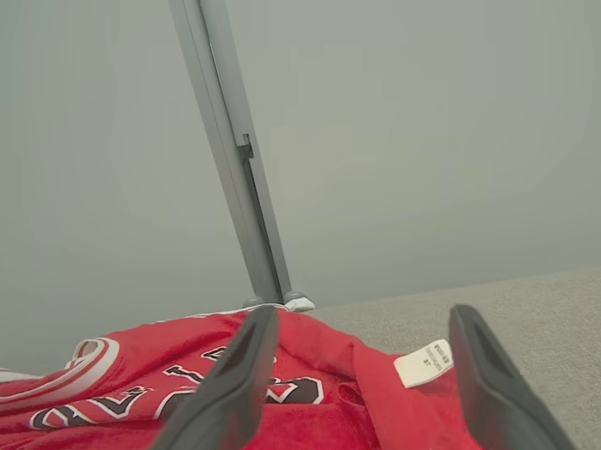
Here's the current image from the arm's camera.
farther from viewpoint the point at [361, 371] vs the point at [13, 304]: the point at [13, 304]
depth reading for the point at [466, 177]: 625 mm
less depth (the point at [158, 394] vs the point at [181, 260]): the point at [158, 394]
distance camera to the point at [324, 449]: 204 mm
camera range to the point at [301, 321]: 305 mm
